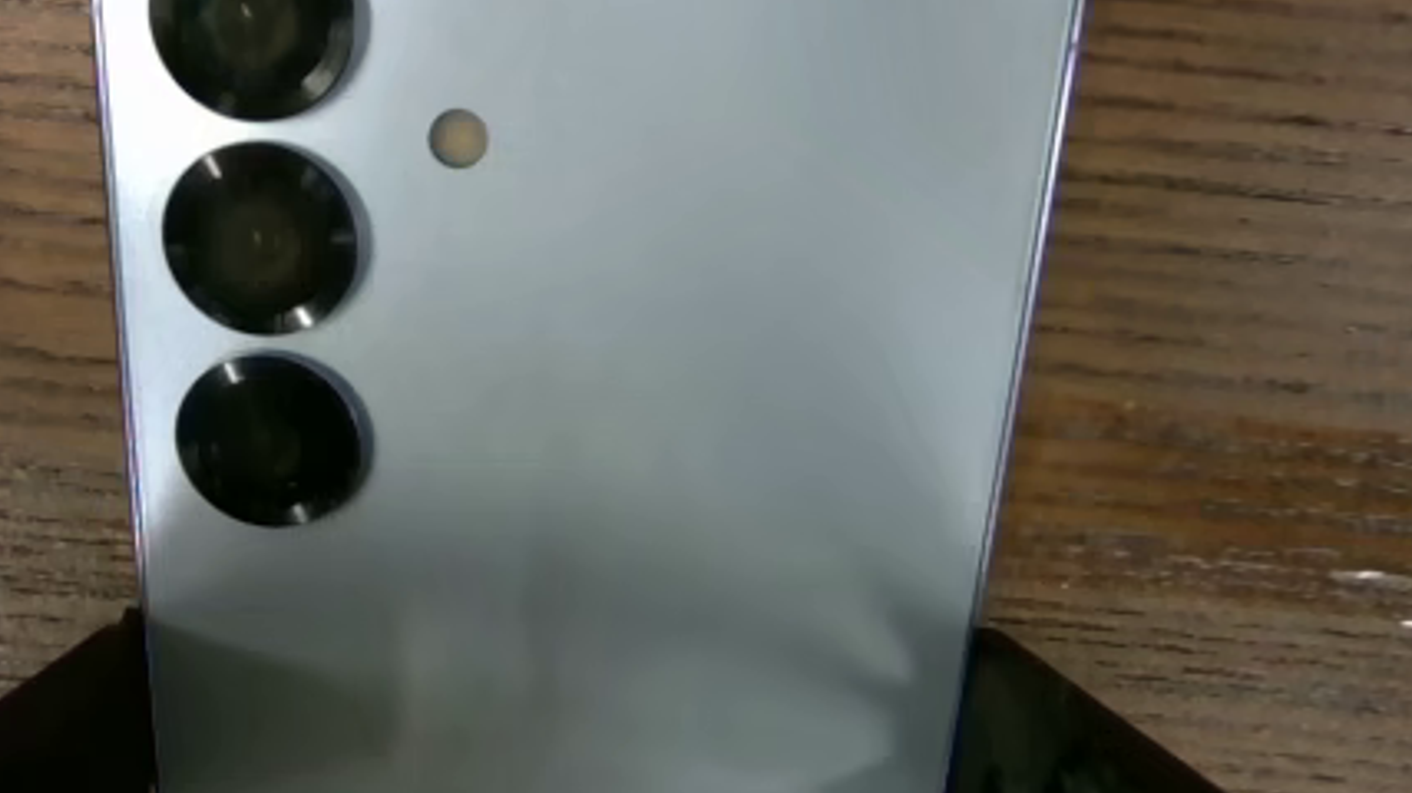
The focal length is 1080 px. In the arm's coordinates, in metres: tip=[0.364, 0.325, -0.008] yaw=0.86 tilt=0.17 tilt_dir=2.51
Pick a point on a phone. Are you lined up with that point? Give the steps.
Phone: pixel (600, 295)
Going straight down, the gripper lands at: (553, 684)
Gap right in the image ≈ 0.004 m
Gap up in the image ≈ 0.037 m
Image right, in the arm's axes = (cos(yaw), sin(yaw)) = (cos(0.86), sin(0.86)) = (0.652, 0.758)
Image up, in the arm's axes = (-sin(yaw), cos(yaw)) = (-0.758, 0.652)
Move = gap right × image right + gap up × image up = 0.004 × (0.652, 0.758) + 0.037 × (-0.758, 0.652) = (-0.025, 0.027) m
Goal = tip + move = (0.364, 0.325) + (-0.025, 0.027) = (0.339, 0.352) m
Distance to move = √((-0.025)² + 0.027²) = 0.037 m
Lined up (within 0.02 m)? 0.037 ≥ 0.02, so no
